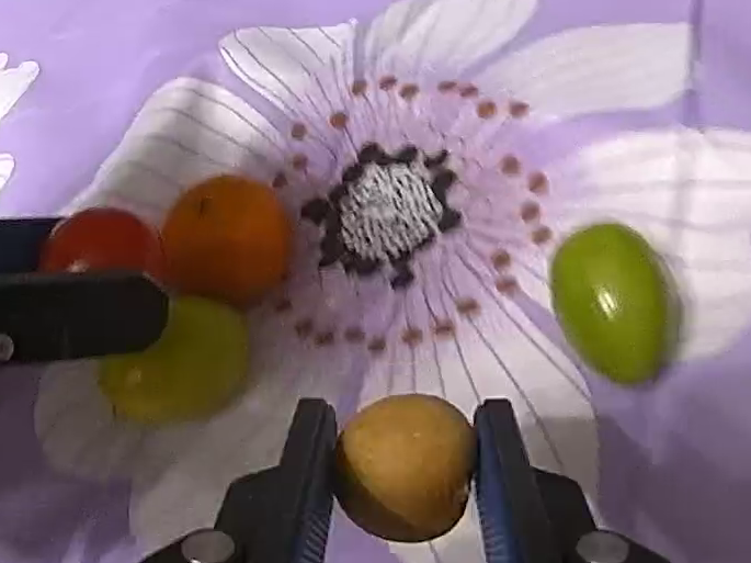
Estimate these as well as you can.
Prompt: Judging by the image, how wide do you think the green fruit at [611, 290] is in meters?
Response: roughly 0.031 meters

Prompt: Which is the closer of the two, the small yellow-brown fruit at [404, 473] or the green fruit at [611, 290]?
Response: the small yellow-brown fruit

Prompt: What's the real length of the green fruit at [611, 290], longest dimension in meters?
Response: roughly 0.044 meters

